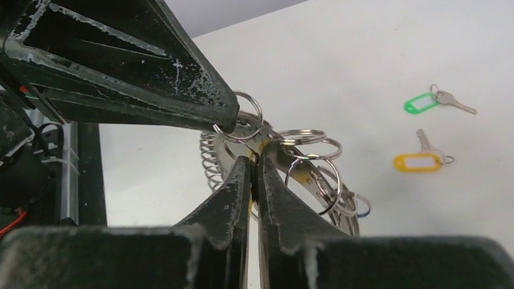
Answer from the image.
Prompt: A hand reaching in from which edge of the photo is less likely to knock the orange-tagged key located at column 410, row 161, left or right?
Response: Left.

Prompt: In a y-up frame laid over the photo, is the y component of the offset vector from the green tag located at column 422, row 102 toward the orange-tagged key located at column 410, row 161 positive or negative?
Response: Negative.

